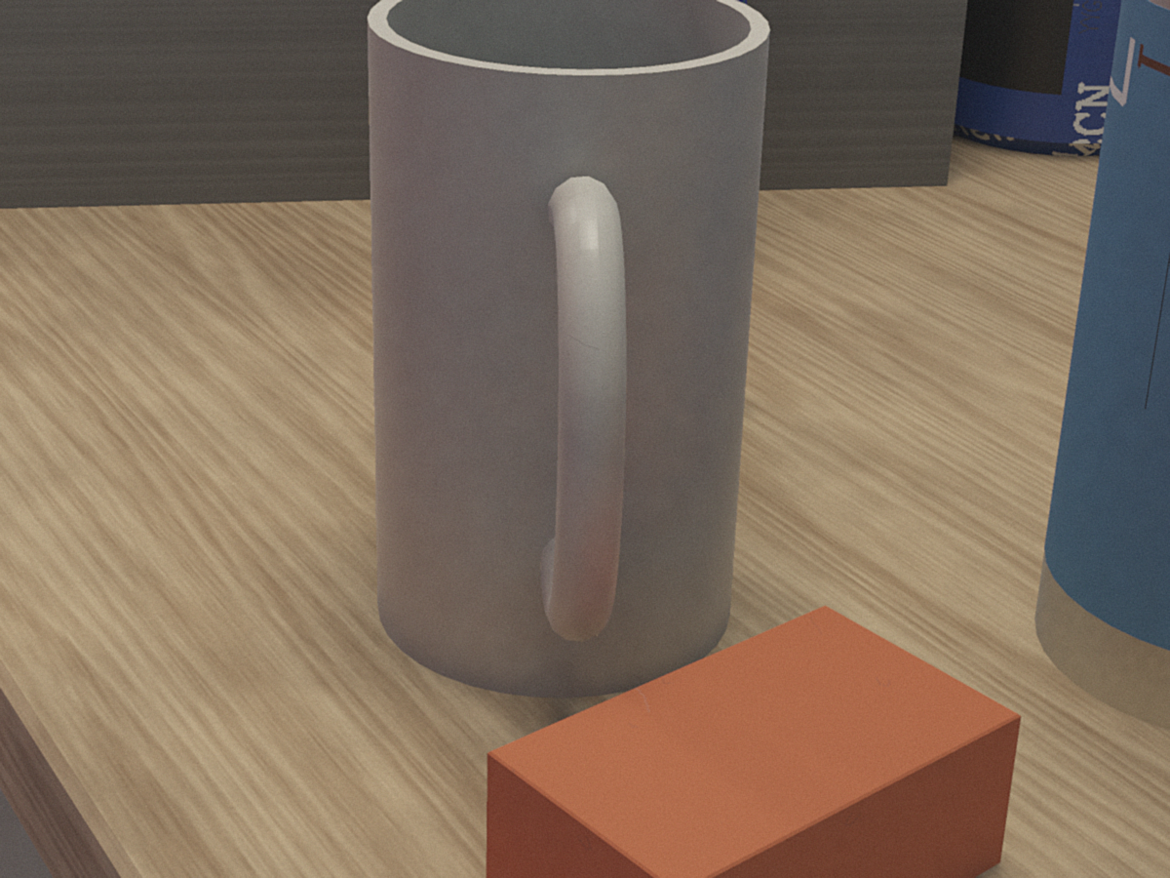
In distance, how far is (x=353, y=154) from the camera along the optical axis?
1.894 feet

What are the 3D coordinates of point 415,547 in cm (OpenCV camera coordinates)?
(-2.9, 1.9, 35.4)

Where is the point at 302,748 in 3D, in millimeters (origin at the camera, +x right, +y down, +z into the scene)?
(-46, 51, 339)

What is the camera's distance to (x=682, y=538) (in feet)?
1.151

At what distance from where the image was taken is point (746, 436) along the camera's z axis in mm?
451

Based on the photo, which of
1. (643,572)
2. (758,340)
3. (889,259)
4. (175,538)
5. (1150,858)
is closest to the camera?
(1150,858)

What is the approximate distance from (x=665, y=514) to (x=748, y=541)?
6.5cm

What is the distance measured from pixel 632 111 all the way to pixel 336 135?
0.275 metres

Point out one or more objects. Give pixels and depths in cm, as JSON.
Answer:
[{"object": "mug", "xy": [494, 331], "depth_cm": 32.8}]

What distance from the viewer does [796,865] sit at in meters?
0.280

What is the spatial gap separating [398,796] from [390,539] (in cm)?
5.2

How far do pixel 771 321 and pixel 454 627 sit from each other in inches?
7.14

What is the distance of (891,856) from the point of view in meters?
0.295

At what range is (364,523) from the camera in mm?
410

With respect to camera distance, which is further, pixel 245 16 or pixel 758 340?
pixel 245 16

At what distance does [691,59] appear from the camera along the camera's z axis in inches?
14.20

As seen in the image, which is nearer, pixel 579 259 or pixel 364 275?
pixel 579 259

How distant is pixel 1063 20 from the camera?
2.018 ft
